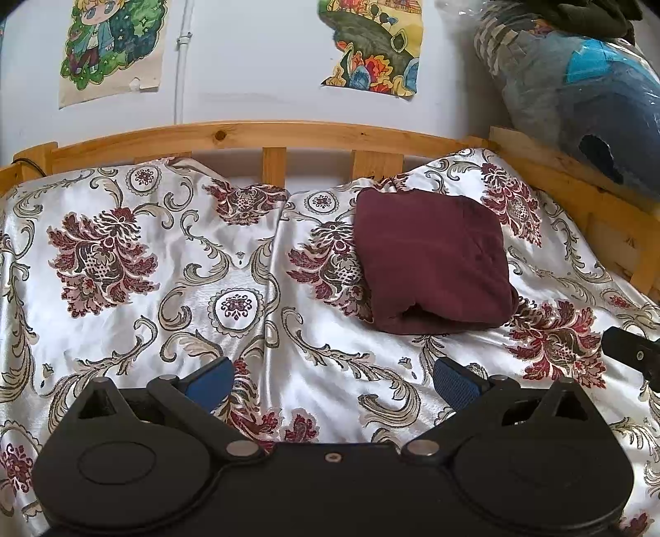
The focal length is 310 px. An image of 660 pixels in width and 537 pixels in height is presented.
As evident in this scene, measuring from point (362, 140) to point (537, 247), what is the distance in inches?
15.81

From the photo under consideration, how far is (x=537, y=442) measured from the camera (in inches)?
2.05

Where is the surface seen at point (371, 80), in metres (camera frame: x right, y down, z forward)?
(0.086, -0.460, 0.590)

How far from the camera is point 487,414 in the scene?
7.0 centimetres

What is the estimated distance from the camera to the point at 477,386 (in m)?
0.096

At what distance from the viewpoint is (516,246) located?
45.4 cm

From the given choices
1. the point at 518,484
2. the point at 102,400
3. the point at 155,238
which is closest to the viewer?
the point at 518,484

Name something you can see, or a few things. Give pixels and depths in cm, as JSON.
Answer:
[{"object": "dark maroon garment", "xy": [433, 260], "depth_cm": 37.0}, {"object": "wooden bed rail", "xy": [264, 136], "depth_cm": 53.1}, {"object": "floral satin bedspread", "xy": [165, 264], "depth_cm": 36.9}]

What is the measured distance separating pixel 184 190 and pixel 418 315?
1.368 ft

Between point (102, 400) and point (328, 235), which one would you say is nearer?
point (102, 400)

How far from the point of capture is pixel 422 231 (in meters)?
0.428

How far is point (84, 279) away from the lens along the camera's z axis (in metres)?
0.275

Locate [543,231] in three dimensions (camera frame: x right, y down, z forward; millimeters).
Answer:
(401, -101, 487)

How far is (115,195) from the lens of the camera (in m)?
0.373

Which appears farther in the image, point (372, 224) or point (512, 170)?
point (512, 170)

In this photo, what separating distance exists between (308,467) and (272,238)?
0.413 metres

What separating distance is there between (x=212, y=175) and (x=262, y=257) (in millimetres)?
240

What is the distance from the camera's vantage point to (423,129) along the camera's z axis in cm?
67.7
